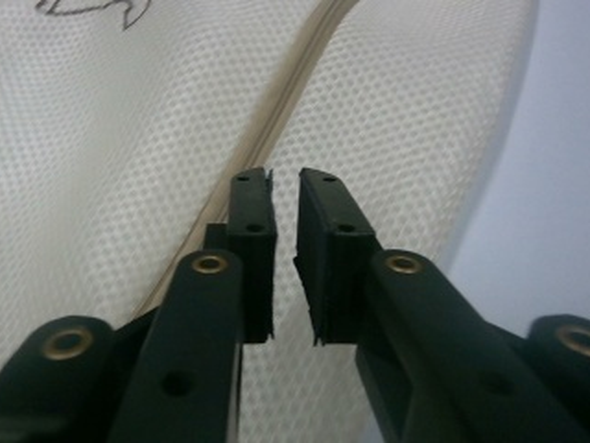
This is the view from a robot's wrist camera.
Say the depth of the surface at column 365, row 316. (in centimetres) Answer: 8.1 cm
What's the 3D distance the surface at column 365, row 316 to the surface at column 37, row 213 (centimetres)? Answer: 14.5 cm
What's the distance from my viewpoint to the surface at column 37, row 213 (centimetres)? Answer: 15.6 cm
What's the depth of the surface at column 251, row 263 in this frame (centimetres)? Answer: 8.1 cm
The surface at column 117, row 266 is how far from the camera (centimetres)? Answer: 12.9 cm
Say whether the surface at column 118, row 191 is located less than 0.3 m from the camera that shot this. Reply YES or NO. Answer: YES
